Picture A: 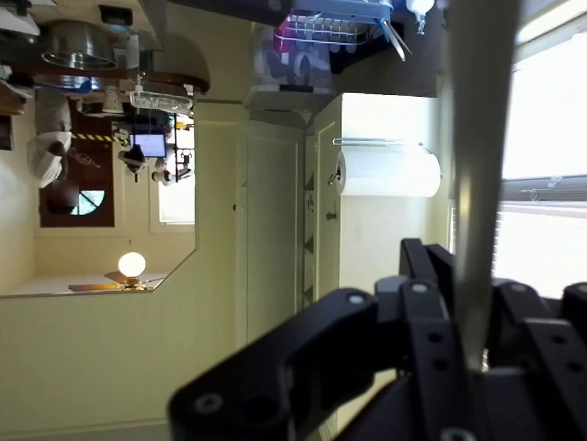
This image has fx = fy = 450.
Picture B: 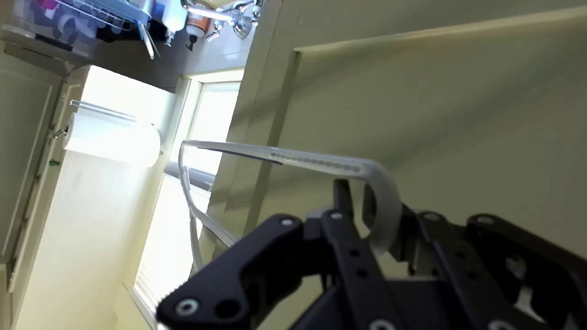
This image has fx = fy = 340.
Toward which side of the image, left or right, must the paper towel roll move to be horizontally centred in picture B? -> right
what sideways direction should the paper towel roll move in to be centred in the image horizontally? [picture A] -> left
